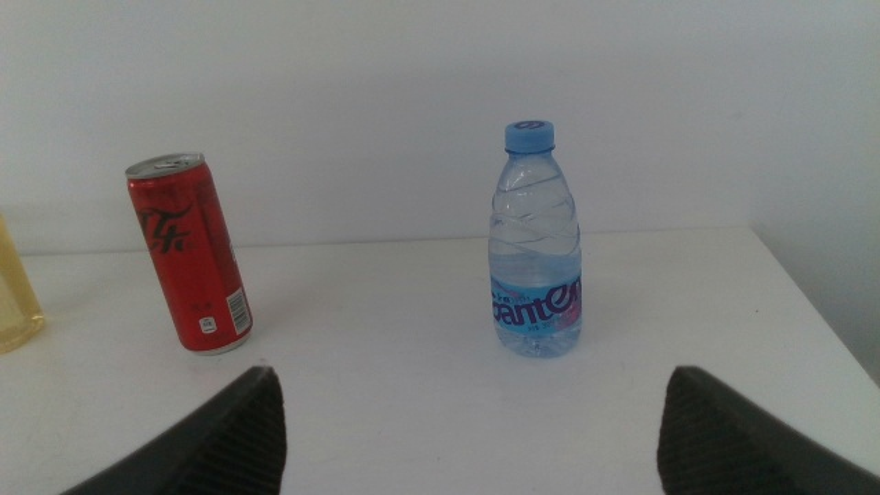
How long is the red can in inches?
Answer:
Around 6.1 inches.
